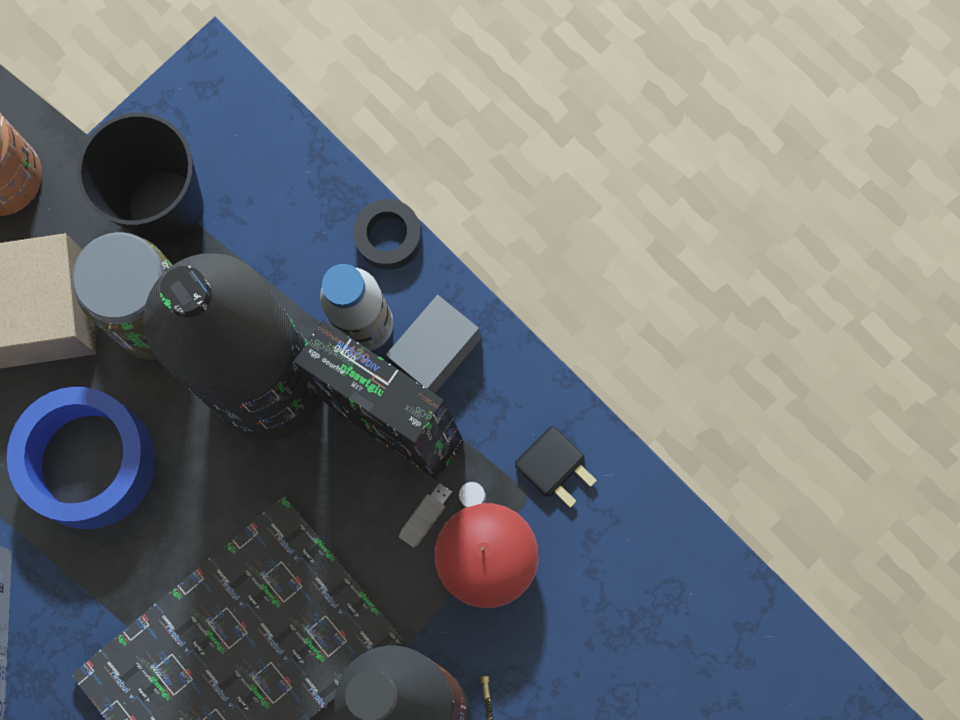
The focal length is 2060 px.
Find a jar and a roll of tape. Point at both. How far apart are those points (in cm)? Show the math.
Jar: at (119, 286), depth ≈ 148.5 cm
Roll of tape: at (41, 431), depth ≈ 157.7 cm
Gap in the image plane ≈ 13.2 cm
Depth gap = 157.7 - 148.5 = 9.2 cm
Straight-line distance = sqrt(gap in the image plane^2 + depth gap^2) = sqrt(13.2^2 + 9.2^2) = 16.1 cm
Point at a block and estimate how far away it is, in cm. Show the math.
Pixel: (434, 344)
Edge pixels: (411, 326), (457, 365)
Apparent size = sqrt((457 - 411)^2 + (365 - 326)^2) = 60 px
True size ≈ 4.6 cm
Depth = focal length * true size / apparent size = 2060 * 4.6 / 60 = 157.9 cm
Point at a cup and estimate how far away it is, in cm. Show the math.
Pixel: (142, 177)
Edge pixels: (85, 142), (202, 204)
Apparent size = sqrt((202 - 85)^2 + (204 - 142)^2) = 132 px
True size ≈ 10.4 cm
Depth = focal length * true size / apparent size = 2060 * 10.4 / 132 = 162.3 cm
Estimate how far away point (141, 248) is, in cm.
148.9
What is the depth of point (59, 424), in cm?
159.7
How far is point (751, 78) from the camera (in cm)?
243.2
